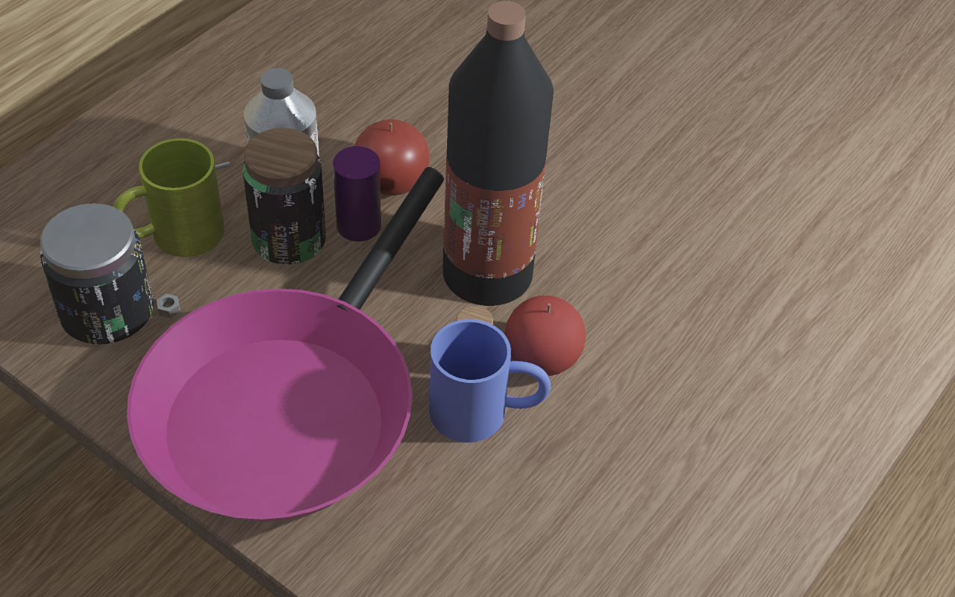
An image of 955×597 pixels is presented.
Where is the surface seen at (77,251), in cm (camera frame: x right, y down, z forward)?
(-34.4, -4.0, 114.1)

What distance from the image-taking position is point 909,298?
1.289m

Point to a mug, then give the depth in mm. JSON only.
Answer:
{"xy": [479, 398], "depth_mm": 1111}

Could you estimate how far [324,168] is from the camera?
4.493ft

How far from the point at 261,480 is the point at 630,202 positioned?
48.3 cm

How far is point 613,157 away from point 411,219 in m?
0.267

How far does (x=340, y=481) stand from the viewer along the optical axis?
1.123 m

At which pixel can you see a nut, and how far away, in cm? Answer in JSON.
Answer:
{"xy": [166, 301], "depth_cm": 124.0}

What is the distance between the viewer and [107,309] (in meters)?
1.170

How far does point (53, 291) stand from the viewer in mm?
1167

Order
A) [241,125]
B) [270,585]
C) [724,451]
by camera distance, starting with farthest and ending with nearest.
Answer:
[241,125] → [724,451] → [270,585]

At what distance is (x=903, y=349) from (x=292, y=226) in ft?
1.917

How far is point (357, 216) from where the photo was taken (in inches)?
50.34

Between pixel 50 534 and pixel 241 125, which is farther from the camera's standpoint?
pixel 50 534

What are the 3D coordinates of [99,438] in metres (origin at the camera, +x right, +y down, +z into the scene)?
(-0.327, 0.121, 1.146)

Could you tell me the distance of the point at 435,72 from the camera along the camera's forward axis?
4.837 feet

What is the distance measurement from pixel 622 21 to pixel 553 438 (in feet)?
1.953

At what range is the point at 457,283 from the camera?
1252 mm

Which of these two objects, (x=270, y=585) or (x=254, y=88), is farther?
(x=254, y=88)
